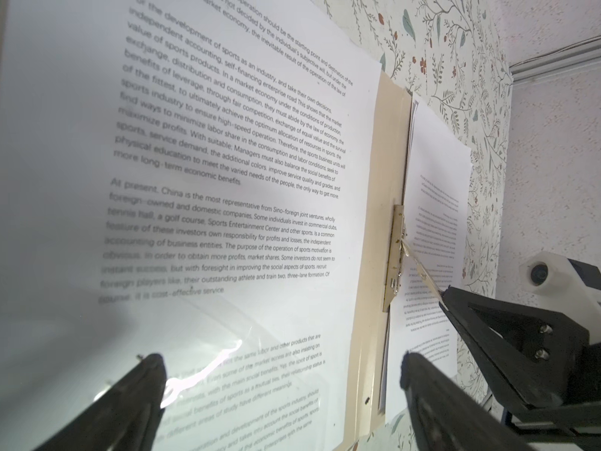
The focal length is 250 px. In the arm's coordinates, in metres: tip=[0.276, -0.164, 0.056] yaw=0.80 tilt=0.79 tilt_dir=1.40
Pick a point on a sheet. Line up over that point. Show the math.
Sheet: pixel (174, 212)
Spot straight below the gripper: (221, 321)
Gap right in the picture ≈ -0.023 m
Gap up in the picture ≈ 0.055 m
Picture right, in the arm's axes = (cos(yaw), sin(yaw)) = (cos(0.80), sin(0.80)) = (0.697, 0.717)
Picture up, in the arm's axes = (-sin(yaw), cos(yaw)) = (-0.717, 0.697)
Move = gap right × picture right + gap up × picture up = -0.023 × (0.697, 0.717) + 0.055 × (-0.717, 0.697) = (-0.055, 0.022) m
New position = tip + move = (0.276, -0.164) + (-0.055, 0.022) = (0.221, -0.142) m
Length of the move = √((-0.055)² + 0.022²) = 0.059 m
Lined up before the move (within 0.02 m)? 0.059 ≥ 0.02, so no
